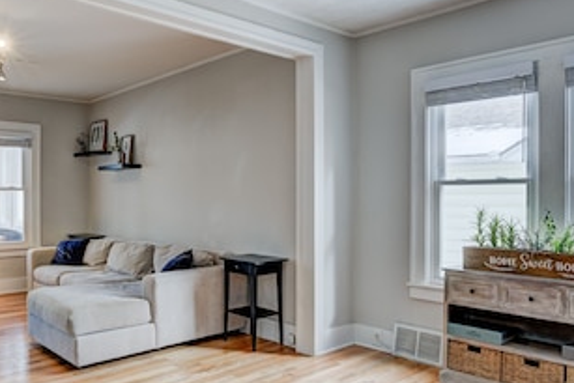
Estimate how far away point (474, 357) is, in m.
3.271
